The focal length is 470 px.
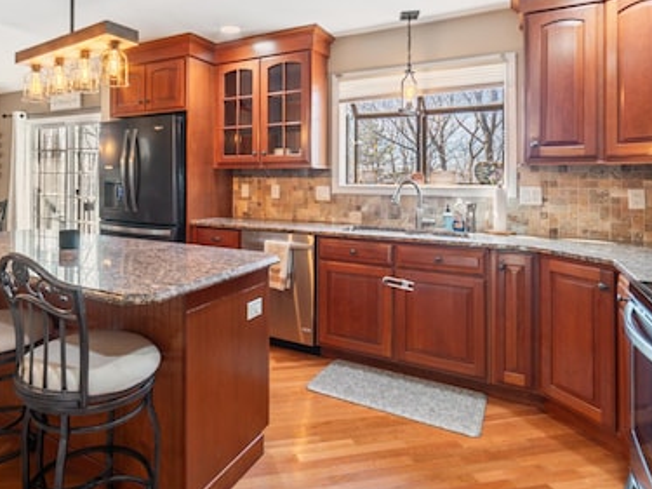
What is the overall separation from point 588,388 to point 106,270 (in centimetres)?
230

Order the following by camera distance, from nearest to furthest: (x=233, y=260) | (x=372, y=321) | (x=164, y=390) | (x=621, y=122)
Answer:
1. (x=164, y=390)
2. (x=233, y=260)
3. (x=621, y=122)
4. (x=372, y=321)

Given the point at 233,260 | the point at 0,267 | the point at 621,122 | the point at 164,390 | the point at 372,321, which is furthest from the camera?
the point at 372,321

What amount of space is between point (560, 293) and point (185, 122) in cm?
277

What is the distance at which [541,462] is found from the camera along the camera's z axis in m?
2.43

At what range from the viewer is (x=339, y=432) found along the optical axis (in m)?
2.51

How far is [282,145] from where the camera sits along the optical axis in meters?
3.76

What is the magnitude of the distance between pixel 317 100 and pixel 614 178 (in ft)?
6.47

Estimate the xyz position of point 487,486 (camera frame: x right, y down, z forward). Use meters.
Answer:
(0.63, 0.98, 2.21)

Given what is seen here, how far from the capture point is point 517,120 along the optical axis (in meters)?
3.38

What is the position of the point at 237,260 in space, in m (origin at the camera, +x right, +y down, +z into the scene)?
(-0.39, 0.06, 2.01)

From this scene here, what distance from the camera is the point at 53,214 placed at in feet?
18.4

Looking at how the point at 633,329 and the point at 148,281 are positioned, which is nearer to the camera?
the point at 148,281

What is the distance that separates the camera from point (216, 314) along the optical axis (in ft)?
5.85

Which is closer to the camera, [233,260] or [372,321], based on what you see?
[233,260]

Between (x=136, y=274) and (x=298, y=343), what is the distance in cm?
205

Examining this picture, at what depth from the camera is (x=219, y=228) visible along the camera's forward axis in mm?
3628

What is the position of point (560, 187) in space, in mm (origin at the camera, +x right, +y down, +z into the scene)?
(1442, -386, 3318)

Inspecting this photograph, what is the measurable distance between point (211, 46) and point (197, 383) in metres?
3.05

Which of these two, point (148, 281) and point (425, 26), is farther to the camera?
point (425, 26)

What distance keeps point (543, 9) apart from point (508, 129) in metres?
0.77

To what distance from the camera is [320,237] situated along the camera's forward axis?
330 centimetres

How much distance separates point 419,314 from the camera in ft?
10.2
